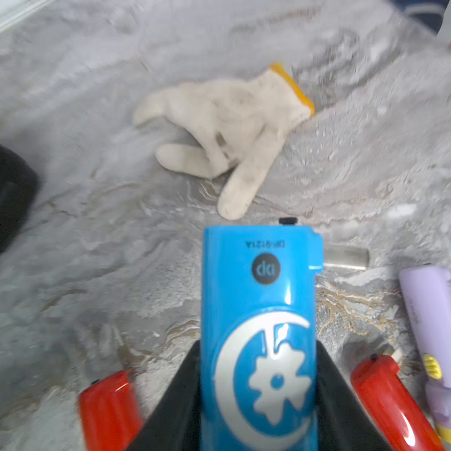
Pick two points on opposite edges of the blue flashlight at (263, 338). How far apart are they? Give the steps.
Physical size ≈ 3.0 cm
Edge pixels: (201, 337), (315, 339)
Size in the image = √((315 − 201)² + (339 − 337)²) = 114 px
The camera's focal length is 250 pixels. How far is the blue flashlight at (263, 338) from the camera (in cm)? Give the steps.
Distance = focal length × physical size / size in the image = 250 × 3.0 / 114 = 6.6 cm
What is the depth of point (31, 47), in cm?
28.3
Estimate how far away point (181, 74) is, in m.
0.281
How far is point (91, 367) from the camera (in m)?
0.213
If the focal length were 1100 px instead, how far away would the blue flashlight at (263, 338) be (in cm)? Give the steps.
Distance = focal length × physical size / size in the image = 1100 × 3.0 / 114 = 28.9 cm
